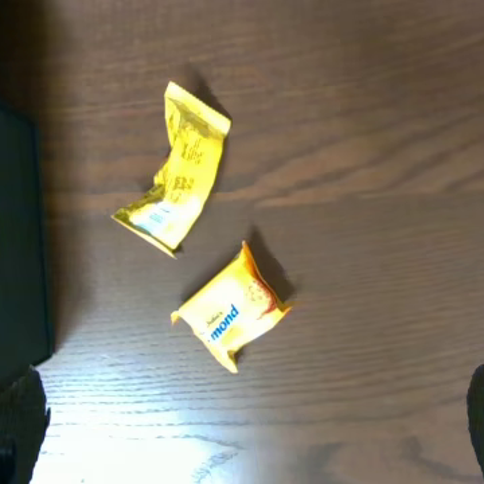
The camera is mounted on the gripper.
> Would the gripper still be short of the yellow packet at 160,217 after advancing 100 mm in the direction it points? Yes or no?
yes
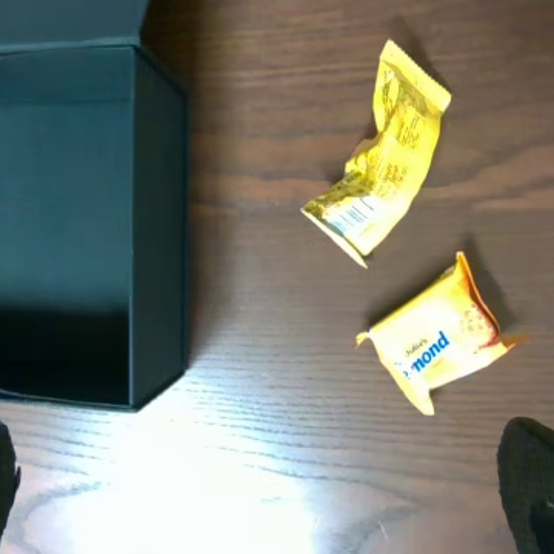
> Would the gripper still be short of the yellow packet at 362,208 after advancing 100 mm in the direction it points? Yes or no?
yes
